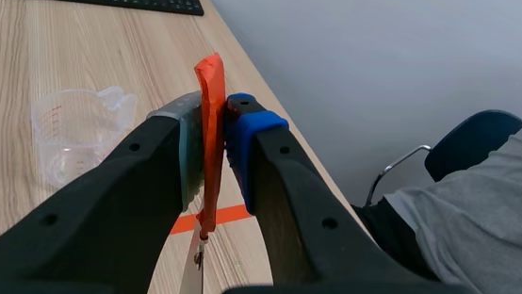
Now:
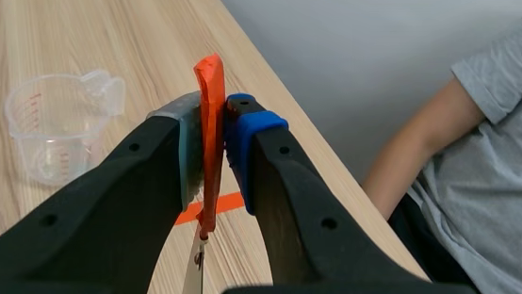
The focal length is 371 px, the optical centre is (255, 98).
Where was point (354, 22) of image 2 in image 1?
[353, 51]
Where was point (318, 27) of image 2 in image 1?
[318, 55]
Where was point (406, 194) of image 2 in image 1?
[400, 218]
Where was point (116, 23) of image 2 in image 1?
[129, 43]
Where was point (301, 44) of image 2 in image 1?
[301, 70]
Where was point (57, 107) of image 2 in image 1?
[75, 119]
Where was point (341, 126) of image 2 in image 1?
[338, 151]
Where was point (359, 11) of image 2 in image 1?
[358, 41]
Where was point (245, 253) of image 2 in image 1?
[240, 262]
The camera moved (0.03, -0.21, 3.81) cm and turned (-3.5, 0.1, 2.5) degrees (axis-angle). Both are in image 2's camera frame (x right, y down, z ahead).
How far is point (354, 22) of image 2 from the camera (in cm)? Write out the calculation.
Match in image 1: (353, 51)
Lens distortion: small
With the camera's turn undone = (353, 51) rotated by (3.5, -0.1, -2.5) degrees = (351, 24)
Disparity in x = 351 − 354 = -3 px, too small to triangulate
Estimated depth ≈ 87.7 cm
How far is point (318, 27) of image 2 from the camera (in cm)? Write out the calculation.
Match in image 1: (318, 55)
Lens distortion: small
With the camera's turn undone = (318, 55) rotated by (3.5, -0.1, -2.5) degrees = (315, 29)
Disparity in x = 315 − 318 = -3 px, too small to triangulate
Estimated depth ≈ 90.7 cm
